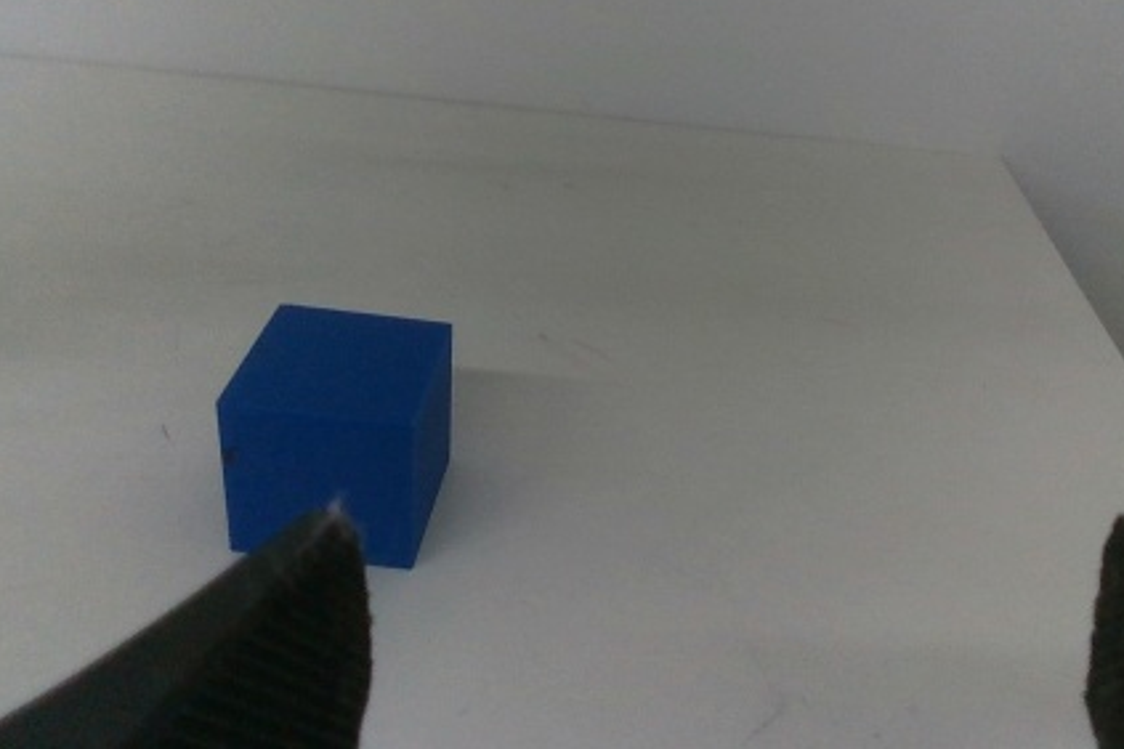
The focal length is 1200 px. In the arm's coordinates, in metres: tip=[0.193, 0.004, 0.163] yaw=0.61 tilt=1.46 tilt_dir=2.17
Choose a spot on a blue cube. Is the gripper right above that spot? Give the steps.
Blue cube: at (336, 431)
Going straight down, the gripper lands: below the picture
Error right in the picture ~ -0.083 m
Error up in the picture ~ 0.169 m
Picture right, in the arm's axes = (cos(yaw), sin(yaw)) = (cos(0.61), sin(0.61)) = (0.820, 0.573)
Picture up, in the arm's axes = (-sin(yaw), cos(yaw)) = (-0.573, 0.820)
Move = error right * picture right + error up * picture up = -0.083 * (0.820, 0.573) + 0.169 * (-0.573, 0.820) = (-0.165, 0.091) m
Goal = tip + move = (0.193, 0.004) + (-0.165, 0.091) = (0.028, 0.095) m
Length of the move = sqrt((-0.165)**2 + 0.091**2) = 0.188 m
Lined up (within 0.02 m)? 0.188 >= 0.02, so no
